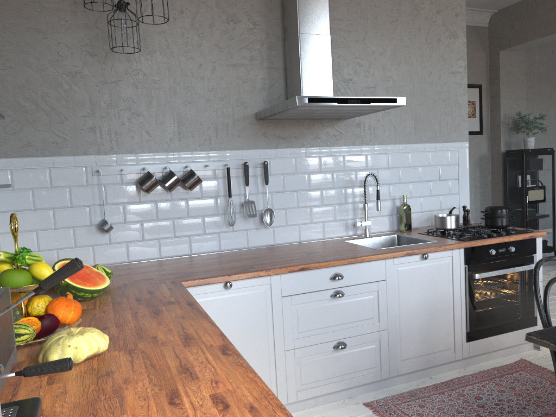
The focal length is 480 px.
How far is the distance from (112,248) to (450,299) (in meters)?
2.13

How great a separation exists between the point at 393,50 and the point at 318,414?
103 inches

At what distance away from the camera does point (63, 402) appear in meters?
1.14

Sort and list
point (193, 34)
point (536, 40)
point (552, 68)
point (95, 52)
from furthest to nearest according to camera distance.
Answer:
point (552, 68) > point (536, 40) > point (193, 34) > point (95, 52)

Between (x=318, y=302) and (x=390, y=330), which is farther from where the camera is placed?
(x=390, y=330)

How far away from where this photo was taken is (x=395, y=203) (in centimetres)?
368

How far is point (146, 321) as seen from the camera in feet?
5.71

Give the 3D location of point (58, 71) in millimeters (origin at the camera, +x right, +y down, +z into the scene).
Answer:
(-1388, -790, 2783)

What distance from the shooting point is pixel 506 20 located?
20.4 feet

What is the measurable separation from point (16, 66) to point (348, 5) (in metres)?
2.20

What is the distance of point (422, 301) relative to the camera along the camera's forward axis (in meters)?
2.97

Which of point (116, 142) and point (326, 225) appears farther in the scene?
point (326, 225)

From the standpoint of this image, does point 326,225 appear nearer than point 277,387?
No

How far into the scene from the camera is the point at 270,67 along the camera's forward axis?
3.28m

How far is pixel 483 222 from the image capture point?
6.66 m

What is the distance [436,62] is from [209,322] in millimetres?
2987

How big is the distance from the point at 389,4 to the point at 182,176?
2028 millimetres

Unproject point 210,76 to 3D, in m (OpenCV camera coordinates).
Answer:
(-0.57, -0.86, 3.12)

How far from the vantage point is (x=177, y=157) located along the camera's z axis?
303cm

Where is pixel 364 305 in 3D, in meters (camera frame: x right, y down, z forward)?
(0.38, 0.57, 2.81)

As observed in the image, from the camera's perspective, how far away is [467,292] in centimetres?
309

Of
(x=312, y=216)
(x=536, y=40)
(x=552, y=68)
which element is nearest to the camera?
(x=312, y=216)

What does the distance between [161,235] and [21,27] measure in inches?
55.6
